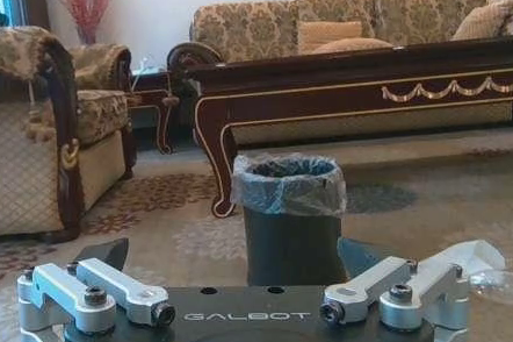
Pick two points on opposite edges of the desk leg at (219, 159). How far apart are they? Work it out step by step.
True size ≈ 38.4 cm
Endpoints: (207, 100), (231, 211)
Apparent size = sqrt((231 - 207)^2 + (211 - 100)^2) = 114 px
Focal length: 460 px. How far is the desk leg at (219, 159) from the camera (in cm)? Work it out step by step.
Distance from the camera = focal length * true size / apparent size = 460 * 38.4 / 114 = 154.9 cm
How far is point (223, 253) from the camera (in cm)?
125.4
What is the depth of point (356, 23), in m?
3.16
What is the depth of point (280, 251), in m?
0.96
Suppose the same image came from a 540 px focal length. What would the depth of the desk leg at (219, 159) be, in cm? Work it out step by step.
Distance from the camera = focal length * true size / apparent size = 540 * 38.4 / 114 = 181.9 cm
